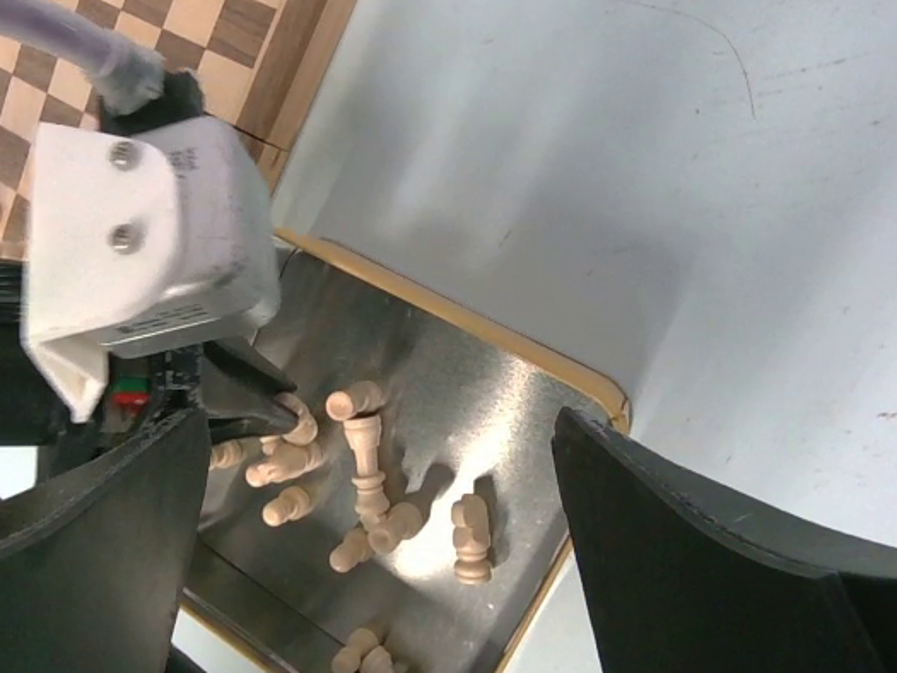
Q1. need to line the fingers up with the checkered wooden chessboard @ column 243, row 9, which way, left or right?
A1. left

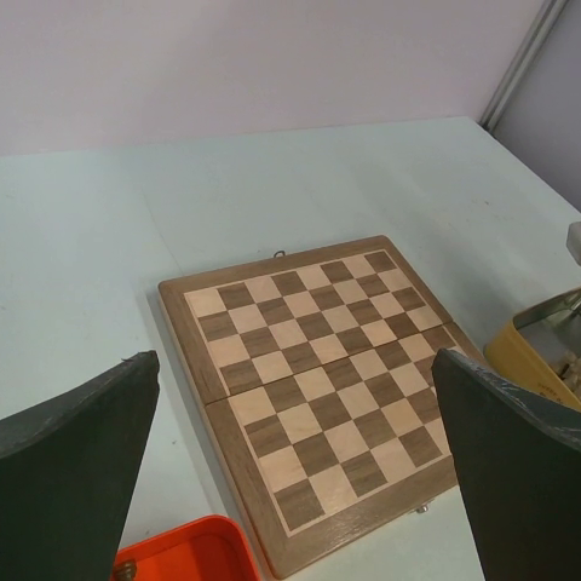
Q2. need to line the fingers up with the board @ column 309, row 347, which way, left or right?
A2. right

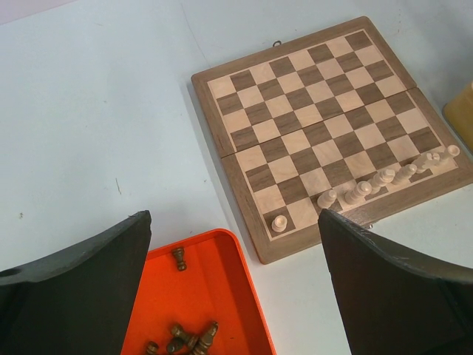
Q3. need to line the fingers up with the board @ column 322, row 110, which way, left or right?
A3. right

